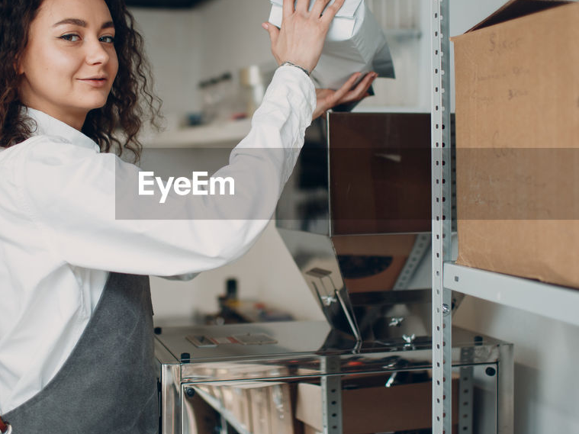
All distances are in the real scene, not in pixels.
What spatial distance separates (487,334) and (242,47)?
2.20 m

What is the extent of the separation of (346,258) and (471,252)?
0.47m

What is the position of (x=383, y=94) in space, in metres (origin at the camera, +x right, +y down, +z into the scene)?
(0.27, -0.36, 2.12)

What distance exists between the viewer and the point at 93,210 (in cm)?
108

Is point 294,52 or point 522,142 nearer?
point 522,142

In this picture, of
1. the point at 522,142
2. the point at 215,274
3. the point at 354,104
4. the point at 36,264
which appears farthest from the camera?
the point at 215,274

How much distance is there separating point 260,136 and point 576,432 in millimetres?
990

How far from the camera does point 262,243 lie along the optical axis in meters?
3.51

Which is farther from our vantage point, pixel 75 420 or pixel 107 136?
pixel 107 136

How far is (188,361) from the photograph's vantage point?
4.88 feet

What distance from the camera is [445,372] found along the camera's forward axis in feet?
3.93

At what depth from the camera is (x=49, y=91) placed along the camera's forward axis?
1.31 meters

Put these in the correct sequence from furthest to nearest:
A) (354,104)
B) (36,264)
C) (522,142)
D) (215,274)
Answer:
(215,274) → (354,104) → (36,264) → (522,142)

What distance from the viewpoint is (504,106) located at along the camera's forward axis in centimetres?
100

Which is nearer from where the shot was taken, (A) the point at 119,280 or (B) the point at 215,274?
(A) the point at 119,280

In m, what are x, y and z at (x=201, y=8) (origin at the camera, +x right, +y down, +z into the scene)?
(-0.53, -1.26, 4.31)

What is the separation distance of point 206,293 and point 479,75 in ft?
11.1

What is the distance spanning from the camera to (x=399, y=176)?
151cm

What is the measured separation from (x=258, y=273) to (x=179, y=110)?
1.32 meters

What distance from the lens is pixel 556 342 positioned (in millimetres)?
1640

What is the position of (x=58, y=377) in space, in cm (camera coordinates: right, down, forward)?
(-39, 27, 123)

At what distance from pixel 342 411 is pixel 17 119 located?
893 millimetres

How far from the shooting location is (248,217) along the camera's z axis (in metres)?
1.10
